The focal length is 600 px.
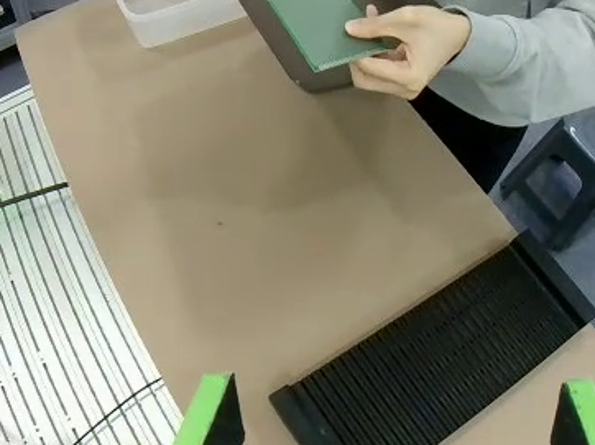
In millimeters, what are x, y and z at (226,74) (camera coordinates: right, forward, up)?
(-135, 1045, 268)

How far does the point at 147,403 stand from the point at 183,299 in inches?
7.67

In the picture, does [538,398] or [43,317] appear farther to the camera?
[43,317]

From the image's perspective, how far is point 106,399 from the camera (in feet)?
2.92

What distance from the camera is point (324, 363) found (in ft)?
2.62

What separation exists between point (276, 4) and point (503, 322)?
0.57 meters

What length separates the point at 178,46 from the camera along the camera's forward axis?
1.07m

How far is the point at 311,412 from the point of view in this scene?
0.75m

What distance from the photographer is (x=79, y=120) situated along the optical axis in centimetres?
98.3

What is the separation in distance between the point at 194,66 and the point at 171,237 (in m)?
0.35

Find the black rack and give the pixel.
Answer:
(428,370)

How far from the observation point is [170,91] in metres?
1.02

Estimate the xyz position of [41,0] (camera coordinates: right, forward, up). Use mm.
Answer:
(-1180, 2358, 984)

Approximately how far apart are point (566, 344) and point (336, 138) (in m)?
0.51

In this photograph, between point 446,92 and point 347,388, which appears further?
point 446,92

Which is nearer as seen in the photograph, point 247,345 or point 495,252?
point 247,345

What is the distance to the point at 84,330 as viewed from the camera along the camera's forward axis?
94.0 centimetres

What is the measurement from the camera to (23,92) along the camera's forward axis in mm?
1187
